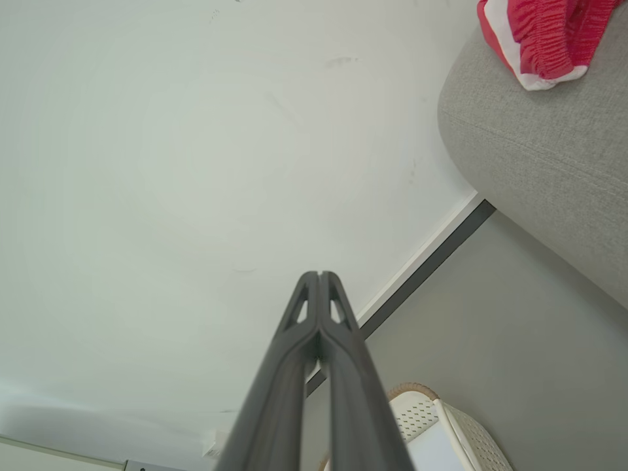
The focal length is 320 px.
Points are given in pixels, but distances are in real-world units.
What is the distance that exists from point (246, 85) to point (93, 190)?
0.326 metres

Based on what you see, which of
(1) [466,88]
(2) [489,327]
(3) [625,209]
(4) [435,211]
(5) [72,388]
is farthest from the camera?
(5) [72,388]

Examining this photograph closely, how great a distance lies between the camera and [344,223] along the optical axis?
64.0cm

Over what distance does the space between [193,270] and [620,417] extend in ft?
2.345

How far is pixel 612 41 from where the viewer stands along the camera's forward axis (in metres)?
0.192

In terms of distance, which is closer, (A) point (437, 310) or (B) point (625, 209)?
(B) point (625, 209)

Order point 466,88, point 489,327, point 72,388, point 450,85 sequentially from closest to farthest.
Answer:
1. point 466,88
2. point 450,85
3. point 489,327
4. point 72,388

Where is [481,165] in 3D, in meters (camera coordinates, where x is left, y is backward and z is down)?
(-0.176, -0.333, -0.074)

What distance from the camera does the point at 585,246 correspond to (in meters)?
0.223

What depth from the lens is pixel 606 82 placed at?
19.0 centimetres

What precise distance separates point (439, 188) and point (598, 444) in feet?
1.505

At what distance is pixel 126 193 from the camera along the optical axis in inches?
22.52

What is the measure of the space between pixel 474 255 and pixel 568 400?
318 millimetres

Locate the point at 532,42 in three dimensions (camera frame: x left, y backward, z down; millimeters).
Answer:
(-143, -206, -127)

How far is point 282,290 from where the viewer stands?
703mm

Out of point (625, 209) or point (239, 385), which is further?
point (239, 385)

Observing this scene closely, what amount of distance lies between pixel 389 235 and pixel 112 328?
2.151ft

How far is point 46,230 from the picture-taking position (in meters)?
0.590

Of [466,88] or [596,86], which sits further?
[466,88]

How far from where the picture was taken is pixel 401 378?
0.649 metres

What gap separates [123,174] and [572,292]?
0.752 metres

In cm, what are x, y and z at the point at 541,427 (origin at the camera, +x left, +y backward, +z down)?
(-31.5, -39.8, 26.6)

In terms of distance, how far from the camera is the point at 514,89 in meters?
0.269
